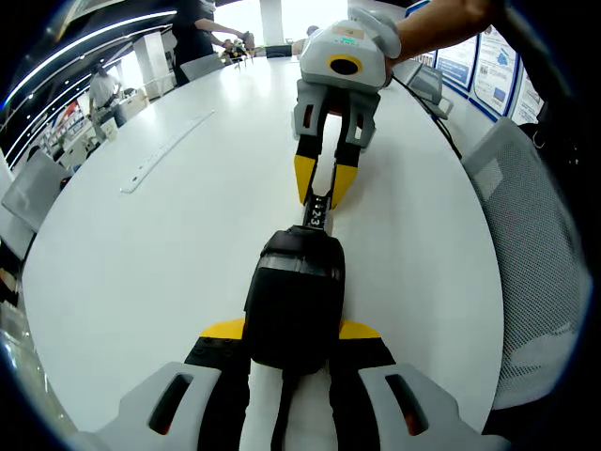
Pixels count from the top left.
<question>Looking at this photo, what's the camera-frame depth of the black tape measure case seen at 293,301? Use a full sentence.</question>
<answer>Along the camera's viewing axis, the black tape measure case seen at 293,301 is 8.0 cm out.</answer>
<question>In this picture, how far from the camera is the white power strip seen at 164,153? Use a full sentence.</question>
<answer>The white power strip seen at 164,153 appears at a camera distance of 30.8 cm.</answer>
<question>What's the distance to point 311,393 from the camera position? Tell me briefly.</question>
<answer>The z-distance from the camera to point 311,393 is 11.3 cm.</answer>
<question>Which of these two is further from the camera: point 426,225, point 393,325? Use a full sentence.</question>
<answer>Of point 426,225 and point 393,325, the one with the larger depth is point 426,225.</answer>
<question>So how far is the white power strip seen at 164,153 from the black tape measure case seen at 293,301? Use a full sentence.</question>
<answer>The straight-line distance between the white power strip seen at 164,153 and the black tape measure case seen at 293,301 is 38.7 cm.</answer>
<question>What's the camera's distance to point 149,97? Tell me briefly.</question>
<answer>Along the camera's viewing axis, point 149,97 is 334.1 cm out.</answer>
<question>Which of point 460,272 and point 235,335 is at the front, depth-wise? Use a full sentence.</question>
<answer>From the camera's viewpoint, the closer of point 460,272 and point 235,335 is point 235,335.</answer>
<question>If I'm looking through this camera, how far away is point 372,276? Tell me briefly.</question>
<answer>Point 372,276 appears at a camera distance of 17.2 cm.</answer>
